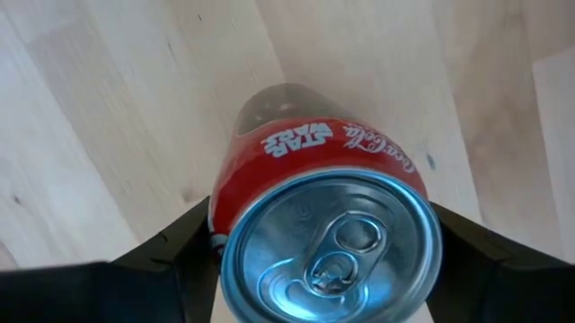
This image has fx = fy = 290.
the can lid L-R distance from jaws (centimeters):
0.2 to the right
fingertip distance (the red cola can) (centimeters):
3.2
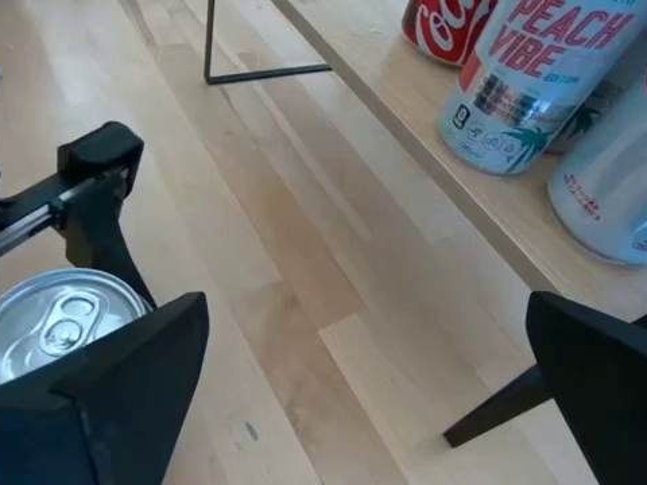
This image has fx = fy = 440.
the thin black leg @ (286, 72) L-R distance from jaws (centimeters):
5.5 to the left
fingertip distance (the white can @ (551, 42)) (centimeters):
14.2
